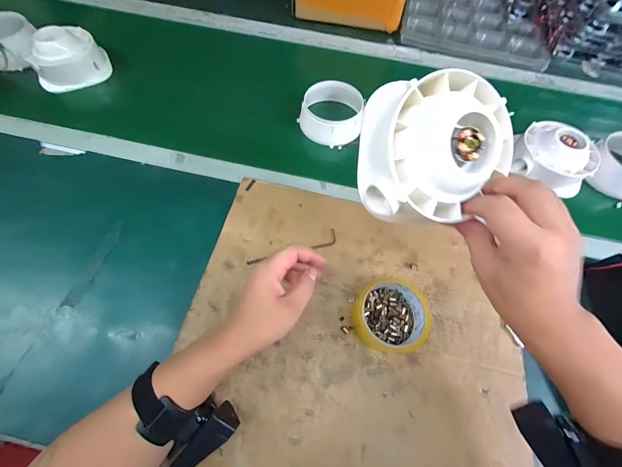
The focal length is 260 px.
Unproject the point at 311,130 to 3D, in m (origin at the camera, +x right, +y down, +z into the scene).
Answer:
(0.002, -0.205, 0.521)

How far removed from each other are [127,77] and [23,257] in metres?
0.583

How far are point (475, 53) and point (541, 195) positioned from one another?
65.4 cm

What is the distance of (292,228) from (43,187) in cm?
74.2

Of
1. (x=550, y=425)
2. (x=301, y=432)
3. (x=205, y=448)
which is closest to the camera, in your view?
(x=550, y=425)

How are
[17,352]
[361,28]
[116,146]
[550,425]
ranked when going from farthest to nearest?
[361,28] → [116,146] → [17,352] → [550,425]

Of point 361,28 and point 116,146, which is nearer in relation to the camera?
point 116,146

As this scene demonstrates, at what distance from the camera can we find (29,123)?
0.496 meters

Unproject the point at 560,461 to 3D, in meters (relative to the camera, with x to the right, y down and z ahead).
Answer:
(0.210, 0.192, 0.221)

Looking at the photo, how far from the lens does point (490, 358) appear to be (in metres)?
0.352

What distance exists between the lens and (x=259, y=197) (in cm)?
43.4

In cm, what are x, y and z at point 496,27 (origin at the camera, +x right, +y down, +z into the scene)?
(49.2, -54.5, 69.3)

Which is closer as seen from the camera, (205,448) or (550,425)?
(550,425)

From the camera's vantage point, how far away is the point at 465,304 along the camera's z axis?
38.2 centimetres

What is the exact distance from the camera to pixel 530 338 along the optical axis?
227 mm

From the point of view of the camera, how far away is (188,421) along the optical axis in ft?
0.869

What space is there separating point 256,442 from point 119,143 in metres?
0.532

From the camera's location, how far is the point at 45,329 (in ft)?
1.138

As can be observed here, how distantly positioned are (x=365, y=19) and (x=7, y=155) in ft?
3.035

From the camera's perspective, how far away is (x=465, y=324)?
372 millimetres

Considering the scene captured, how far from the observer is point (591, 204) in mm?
533

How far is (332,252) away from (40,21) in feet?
2.687

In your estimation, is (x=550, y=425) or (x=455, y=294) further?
(x=455, y=294)
